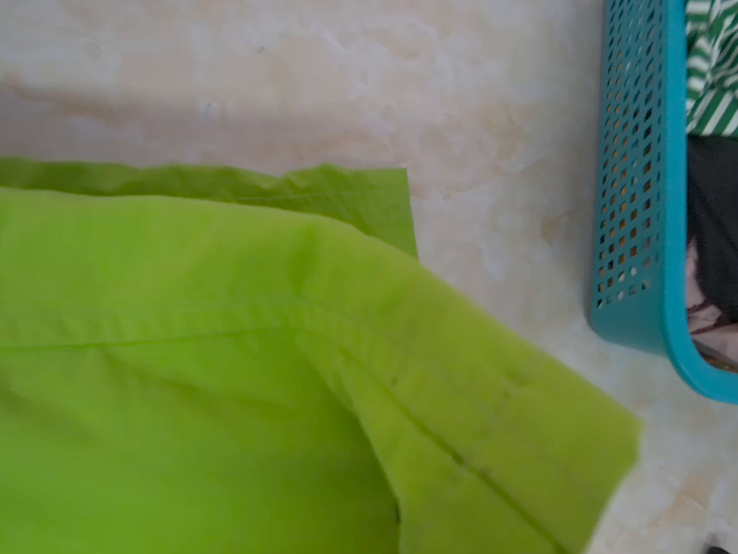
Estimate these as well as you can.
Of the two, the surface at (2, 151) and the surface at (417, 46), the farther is the surface at (417, 46).
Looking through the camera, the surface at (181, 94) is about 258 millimetres away.
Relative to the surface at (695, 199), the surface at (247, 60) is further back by 86 millimetres.
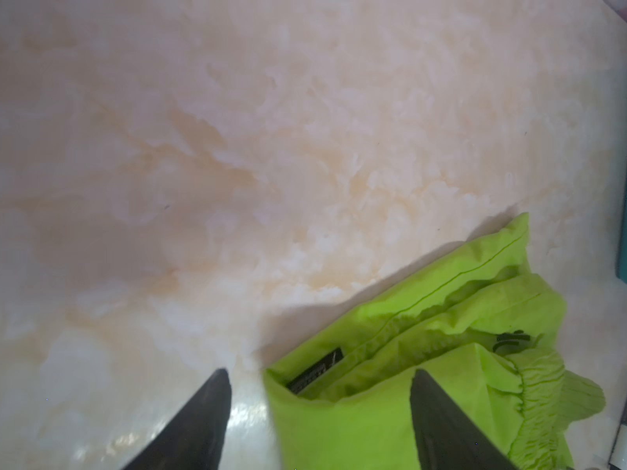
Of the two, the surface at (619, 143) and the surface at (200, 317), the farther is the surface at (619, 143).
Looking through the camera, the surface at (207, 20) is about 134 millimetres away.
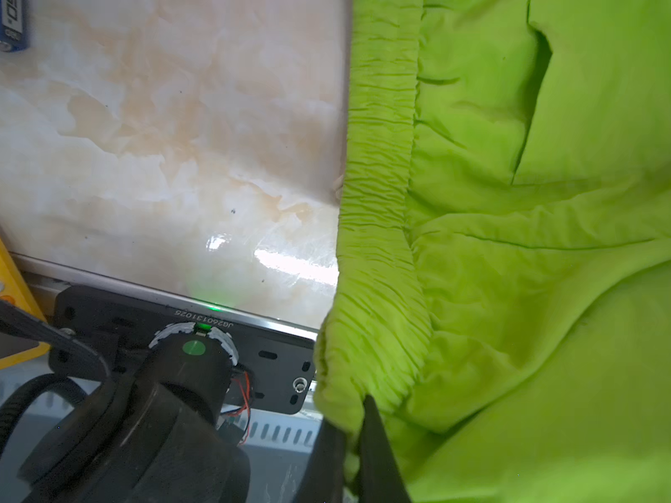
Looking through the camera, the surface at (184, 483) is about 120 millimetres away.
